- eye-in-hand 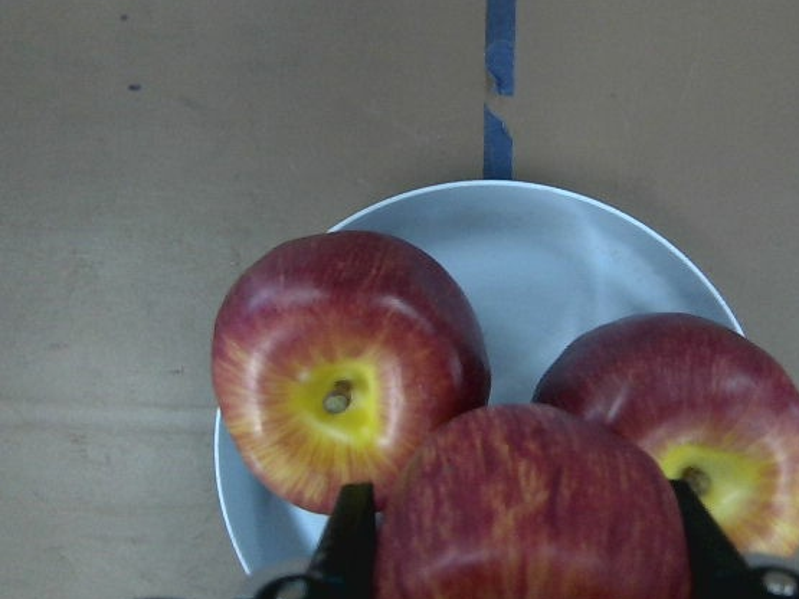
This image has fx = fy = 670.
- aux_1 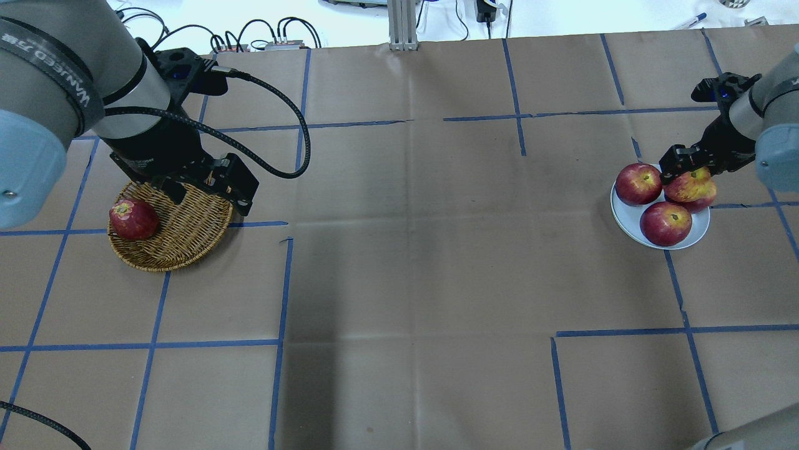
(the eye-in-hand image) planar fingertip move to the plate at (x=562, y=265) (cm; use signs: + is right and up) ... +2.1, +5.4
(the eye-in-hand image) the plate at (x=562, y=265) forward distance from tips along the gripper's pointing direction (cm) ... 7.2
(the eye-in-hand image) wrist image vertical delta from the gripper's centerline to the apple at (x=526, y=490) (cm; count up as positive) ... +2.3
